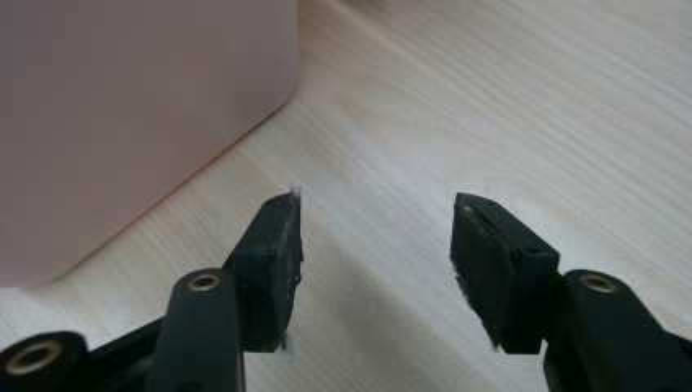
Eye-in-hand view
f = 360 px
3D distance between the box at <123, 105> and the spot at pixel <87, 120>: 1.0 cm.
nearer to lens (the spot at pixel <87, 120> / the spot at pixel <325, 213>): The spot at pixel <87, 120>.
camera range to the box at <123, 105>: 10.5 cm.
